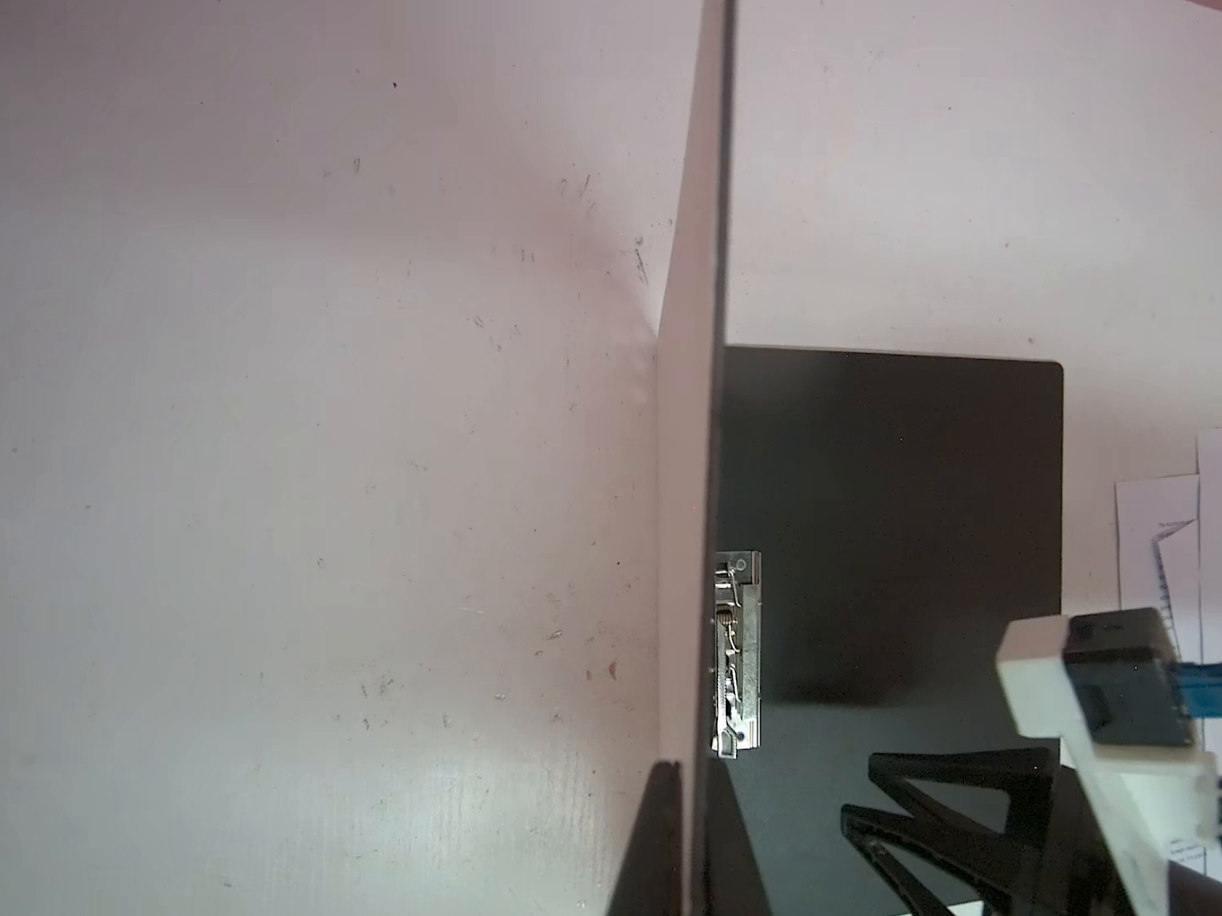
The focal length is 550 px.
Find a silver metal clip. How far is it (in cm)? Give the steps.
Pixel: (738, 567)
Opposite edges: (736, 551), (736, 755)
Apparent span = 755 - 551 = 204 px
Physical span ≈ 10.5 cm
Depth = focal length * physical span / apparent span = 550 * 10.5 / 204 = 28.3 cm
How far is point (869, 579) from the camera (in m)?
0.319
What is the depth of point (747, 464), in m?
0.303
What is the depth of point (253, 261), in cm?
25.2
